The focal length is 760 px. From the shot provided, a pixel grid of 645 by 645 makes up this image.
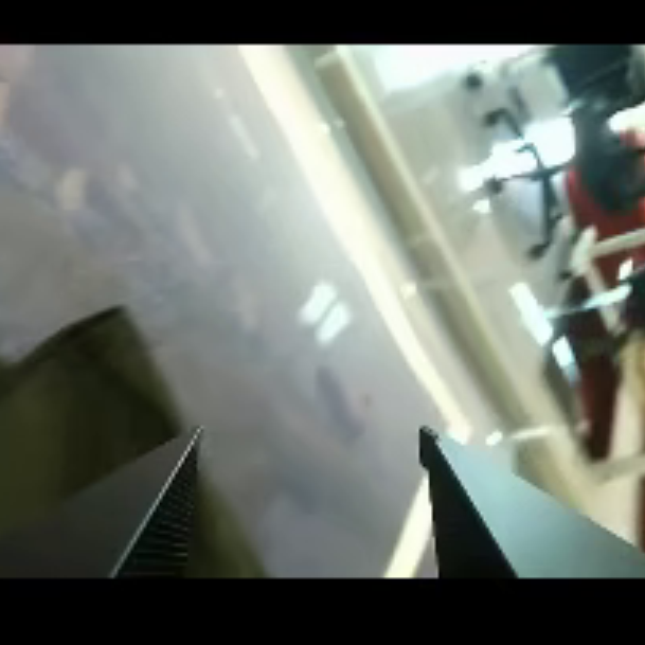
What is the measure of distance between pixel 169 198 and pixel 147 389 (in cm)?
15.1

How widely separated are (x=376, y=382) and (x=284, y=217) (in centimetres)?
17.7

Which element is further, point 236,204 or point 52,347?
point 236,204

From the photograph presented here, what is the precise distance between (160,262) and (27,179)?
0.350ft

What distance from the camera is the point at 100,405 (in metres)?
0.447

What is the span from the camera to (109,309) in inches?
18.68

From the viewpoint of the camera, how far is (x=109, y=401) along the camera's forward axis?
454mm

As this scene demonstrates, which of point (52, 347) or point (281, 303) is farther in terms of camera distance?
point (281, 303)

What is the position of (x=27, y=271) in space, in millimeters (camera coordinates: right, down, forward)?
(-170, -29, 432)

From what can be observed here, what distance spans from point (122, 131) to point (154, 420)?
207mm

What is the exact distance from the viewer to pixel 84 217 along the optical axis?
0.480m

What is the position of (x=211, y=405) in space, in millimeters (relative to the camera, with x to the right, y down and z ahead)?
(-77, 57, 524)

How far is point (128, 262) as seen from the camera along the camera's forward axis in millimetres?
500

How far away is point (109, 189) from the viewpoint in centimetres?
50.6

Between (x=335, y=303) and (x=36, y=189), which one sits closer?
(x=36, y=189)

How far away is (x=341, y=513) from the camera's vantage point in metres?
0.606

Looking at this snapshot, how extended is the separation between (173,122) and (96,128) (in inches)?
3.27

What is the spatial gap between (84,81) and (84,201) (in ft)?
0.308

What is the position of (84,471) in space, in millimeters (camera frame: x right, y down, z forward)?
(-134, 84, 424)

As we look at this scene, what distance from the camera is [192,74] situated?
2.035ft

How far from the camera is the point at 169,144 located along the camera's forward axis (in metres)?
0.569
